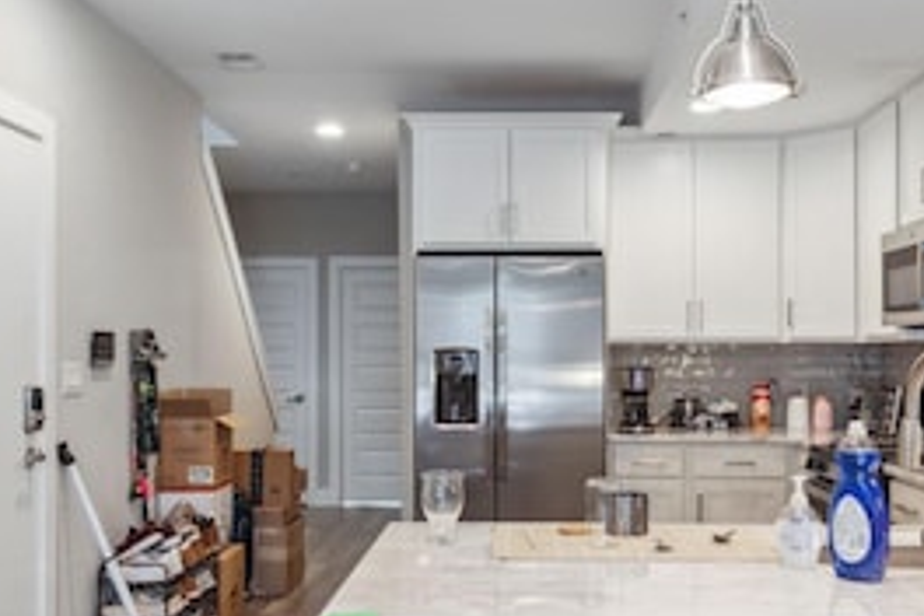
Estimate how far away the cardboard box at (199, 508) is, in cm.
498.4
